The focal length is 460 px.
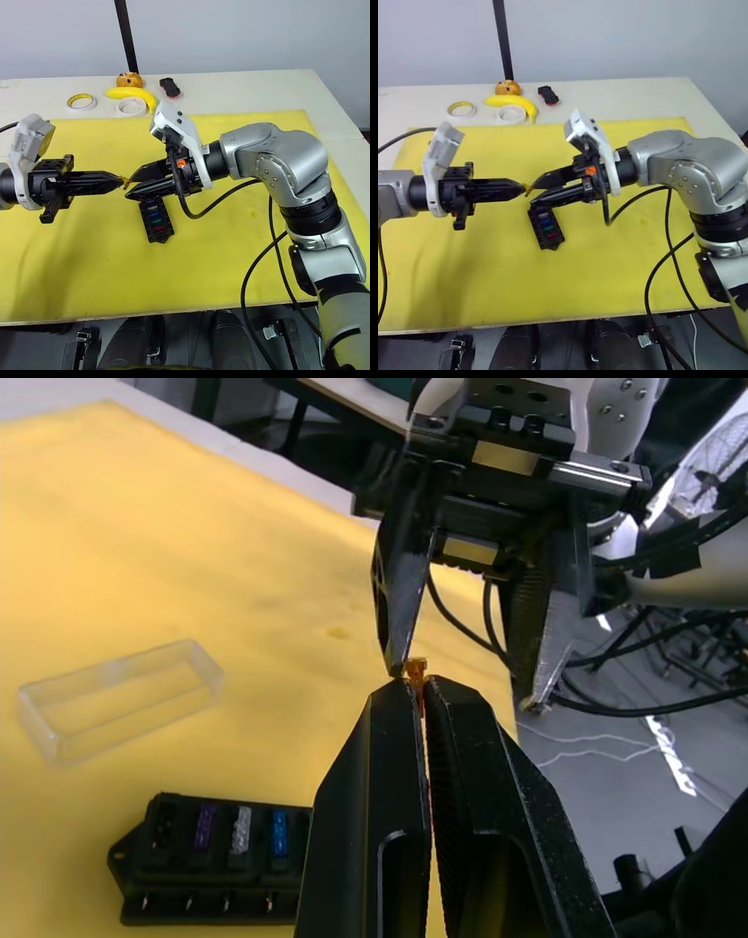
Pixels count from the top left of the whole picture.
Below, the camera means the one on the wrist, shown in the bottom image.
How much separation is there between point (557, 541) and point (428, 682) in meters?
0.068

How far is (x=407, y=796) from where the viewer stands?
0.062 m

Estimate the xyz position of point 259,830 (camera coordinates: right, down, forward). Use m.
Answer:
(-0.048, 0.074, 0.193)

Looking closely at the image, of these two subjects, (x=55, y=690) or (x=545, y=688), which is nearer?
(x=545, y=688)

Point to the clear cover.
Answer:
[118,698]

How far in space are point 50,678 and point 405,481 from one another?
0.713 feet

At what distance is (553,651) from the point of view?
11.0 centimetres

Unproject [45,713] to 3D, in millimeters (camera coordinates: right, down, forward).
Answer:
(-164, 30, 227)

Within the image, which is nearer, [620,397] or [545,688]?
[545,688]

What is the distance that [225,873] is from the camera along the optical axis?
178 millimetres

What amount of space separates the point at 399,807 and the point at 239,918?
0.153 meters

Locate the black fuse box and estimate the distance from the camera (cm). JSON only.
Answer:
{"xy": [216, 850], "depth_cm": 18.2}

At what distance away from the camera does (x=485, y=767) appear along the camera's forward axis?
66 mm

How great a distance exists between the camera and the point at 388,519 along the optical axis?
5.44 inches

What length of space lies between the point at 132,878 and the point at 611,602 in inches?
12.63

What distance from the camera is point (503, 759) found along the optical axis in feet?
0.221

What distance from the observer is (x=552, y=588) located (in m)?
0.121

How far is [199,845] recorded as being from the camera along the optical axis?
0.593 feet

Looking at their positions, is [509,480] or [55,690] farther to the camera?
[55,690]
